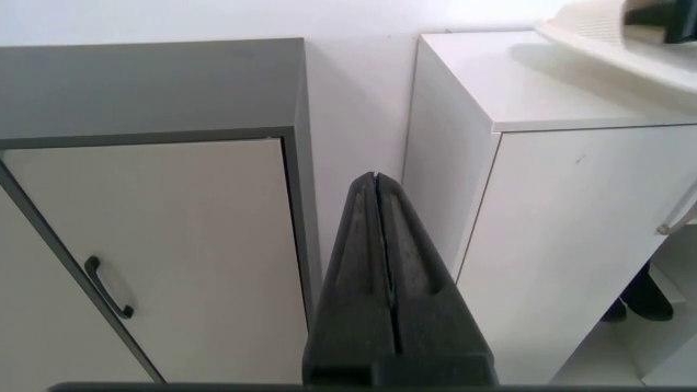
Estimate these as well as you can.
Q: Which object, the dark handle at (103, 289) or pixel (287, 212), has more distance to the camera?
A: The dark handle at (103, 289).
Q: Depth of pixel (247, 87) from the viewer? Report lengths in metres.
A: 0.310 meters.
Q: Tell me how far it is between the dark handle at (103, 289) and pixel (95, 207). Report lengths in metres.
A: 0.105 meters.
